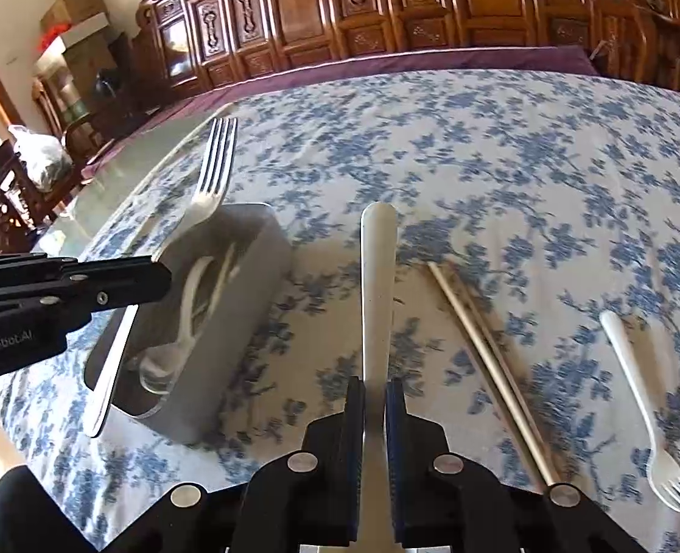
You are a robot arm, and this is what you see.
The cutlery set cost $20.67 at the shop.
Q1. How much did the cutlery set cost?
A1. The cutlery set cost $20.67.

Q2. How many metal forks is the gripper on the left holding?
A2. It is holding one metal fork.

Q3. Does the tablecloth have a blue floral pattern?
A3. Yes, it does.

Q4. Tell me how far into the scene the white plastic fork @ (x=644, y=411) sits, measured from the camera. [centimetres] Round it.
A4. 16

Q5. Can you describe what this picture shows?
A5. Black robot grippers hold a fork and a pale, long-handled utensil over a table with a floral cloth, where a grey container, a pair of chopsticks and a white fork also lie.

